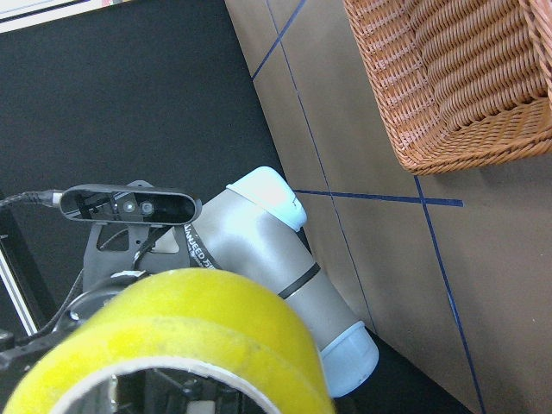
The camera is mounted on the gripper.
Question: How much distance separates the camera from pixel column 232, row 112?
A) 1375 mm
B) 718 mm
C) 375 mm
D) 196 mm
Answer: A) 1375 mm

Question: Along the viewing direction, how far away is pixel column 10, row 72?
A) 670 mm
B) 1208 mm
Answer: B) 1208 mm

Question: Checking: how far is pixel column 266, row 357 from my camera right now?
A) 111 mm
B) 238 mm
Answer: A) 111 mm

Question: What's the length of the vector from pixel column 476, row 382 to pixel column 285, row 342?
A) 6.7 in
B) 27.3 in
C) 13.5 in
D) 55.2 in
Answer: B) 27.3 in

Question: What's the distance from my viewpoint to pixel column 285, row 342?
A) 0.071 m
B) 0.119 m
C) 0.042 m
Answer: B) 0.119 m

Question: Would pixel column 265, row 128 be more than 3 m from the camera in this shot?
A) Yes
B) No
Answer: B) No

